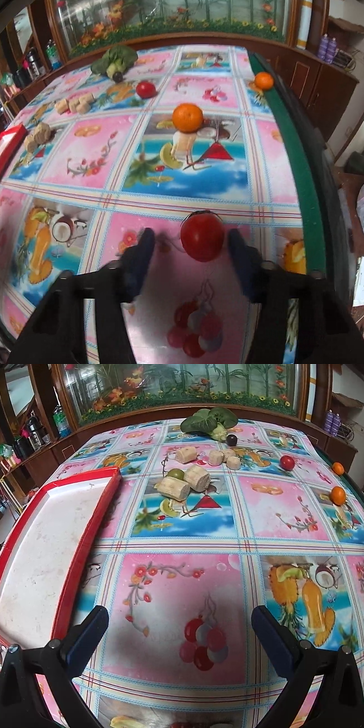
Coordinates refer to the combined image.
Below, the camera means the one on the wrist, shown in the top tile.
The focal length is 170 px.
Estimate the true distance between the surface at (218, 54) and the tomato at (202, 238). Use cm.
Answer: ~44.4 centimeters
Say which is nearer to the lens: the surface at (105, 184) or the tomato at (202, 238).
Answer: the tomato at (202, 238)
For this image, determine the depth of the surface at (321, 170). Use cm.
Answer: ~14.4 centimeters
